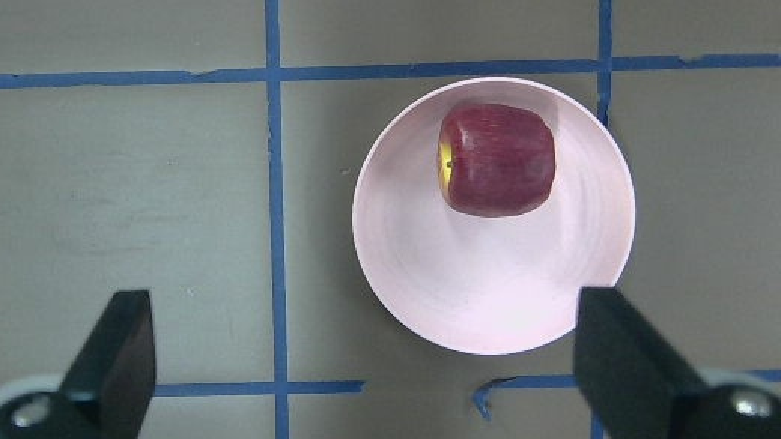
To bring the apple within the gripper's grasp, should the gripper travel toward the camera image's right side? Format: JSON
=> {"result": "yes"}
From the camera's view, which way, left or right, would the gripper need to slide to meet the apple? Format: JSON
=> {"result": "right"}
